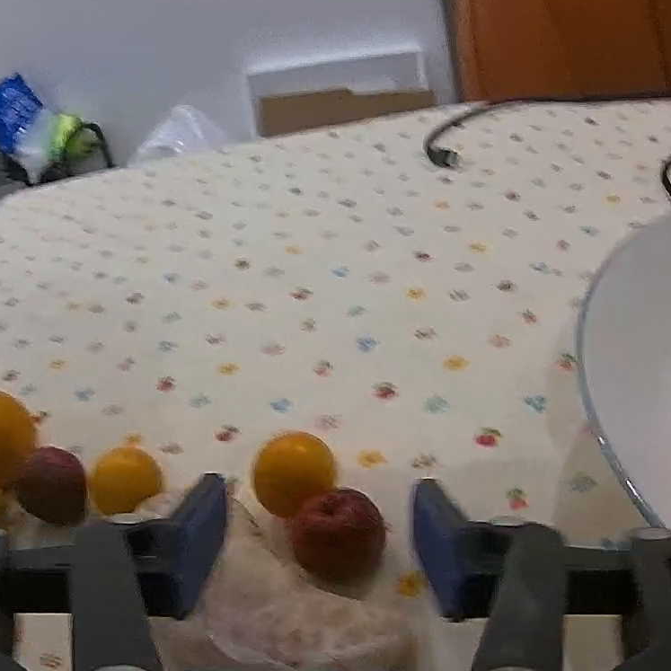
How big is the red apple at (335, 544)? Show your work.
True size ≈ 2.6 cm
Endpoints: (307, 574), (375, 503)
Size in the image = √((375 - 307)² + (574 - 503)²) = 98 px
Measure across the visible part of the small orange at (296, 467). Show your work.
True size ≈ 2.6 cm
Endpoints: (253, 496), (328, 447)
Size in the image = √((328 - 253)² + (496 - 447)²) = 90 px
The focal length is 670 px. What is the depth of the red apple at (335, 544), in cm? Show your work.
Distance = focal length × true size / size in the image = 670 × 2.6 / 98 = 17.8 cm
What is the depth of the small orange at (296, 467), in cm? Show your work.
Distance = focal length × true size / size in the image = 670 × 2.6 / 90 = 19.4 cm
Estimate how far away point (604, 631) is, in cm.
12.9
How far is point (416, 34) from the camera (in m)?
1.536
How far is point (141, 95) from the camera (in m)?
1.755
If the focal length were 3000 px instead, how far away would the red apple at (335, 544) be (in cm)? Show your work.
Distance = focal length × true size / size in the image = 3000 × 2.6 / 98 = 79.6 cm
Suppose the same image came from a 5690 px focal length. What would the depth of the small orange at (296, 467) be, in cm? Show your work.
Distance = focal length × true size / size in the image = 5690 × 2.6 / 90 = 164.4 cm
